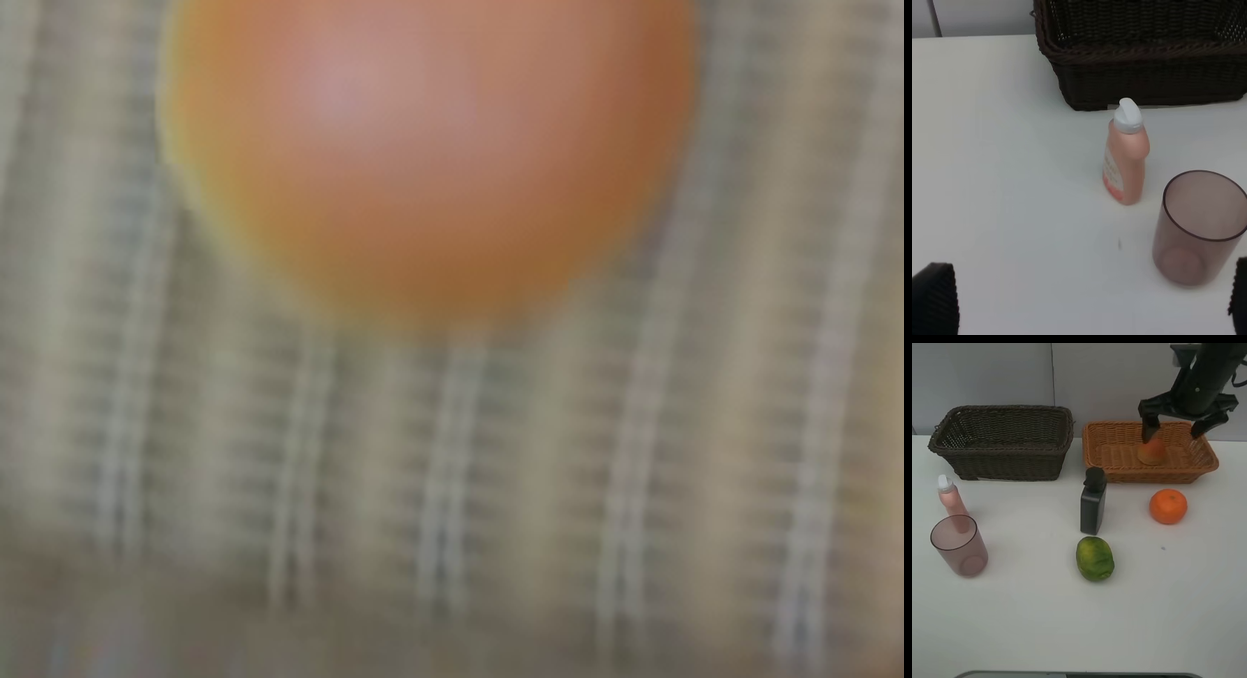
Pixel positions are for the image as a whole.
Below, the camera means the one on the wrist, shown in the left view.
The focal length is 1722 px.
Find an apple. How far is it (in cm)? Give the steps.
Position in the image: (431, 61)
Endpoints: (176, 3), (684, 136)
Apparent size = √((684 − 176)² + (136 − 3)²) = 525 px
Real size ≈ 6.8 cm
Distance = focal length × real size ÷ apparent size = 1722 × 6.8 ÷ 525 = 22.3 cm
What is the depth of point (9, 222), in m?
0.26
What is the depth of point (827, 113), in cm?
25.2
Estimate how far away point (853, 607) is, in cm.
25.2
